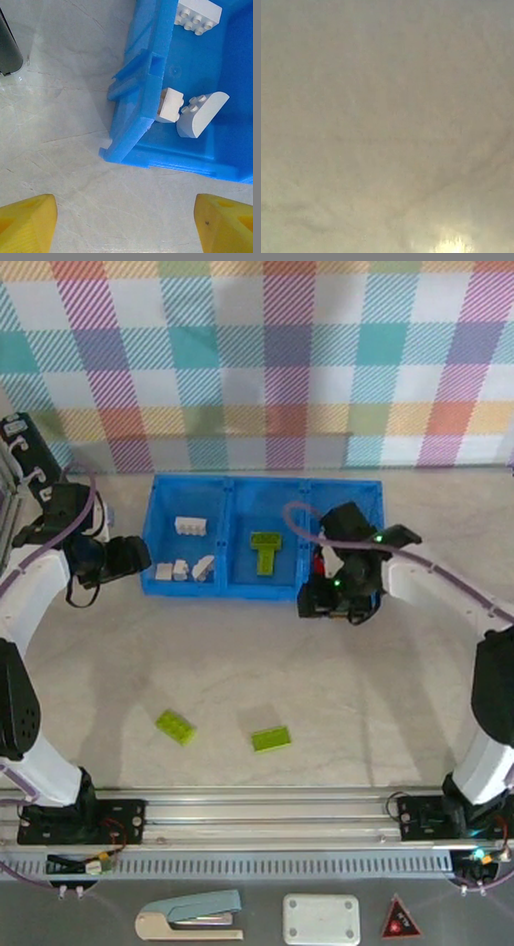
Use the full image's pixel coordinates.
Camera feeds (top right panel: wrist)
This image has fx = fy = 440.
* **camera range to point (322, 170):** 23.5 centimeters
* **z offset point (351, 225) from point (399, 46):** 3.5 centimeters
* **distance point (399, 46) to point (338, 186):** 8.1 centimeters
* **point (392, 112) camera depth:** 20.8 centimeters
